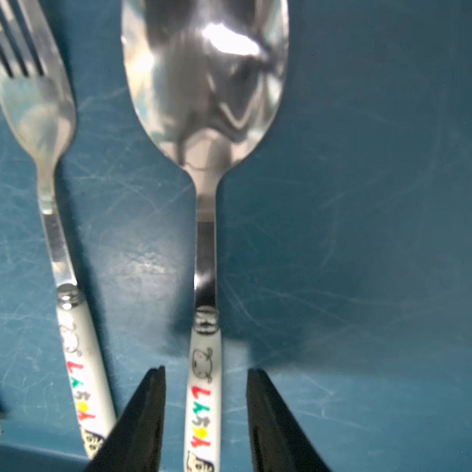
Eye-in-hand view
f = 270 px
Input: Determine how far the end effector tips are from the spoon at [204, 82].
Output: Measured at the fingertips, my distance to the spoon at [204, 82] is 0.091 metres.
Input: Where is the fork at [33, 102] left-right relative to the gripper fingers, and how far?
Output: Compared with the fingertips, the fork at [33, 102] sits off to the side by 0.050 metres to the left.
Input: Distance from the jaw tips to the fork at [33, 102] along the approach axis?
Output: The gripper's remaining advance to be level with the fork at [33, 102] is 0.021 metres.
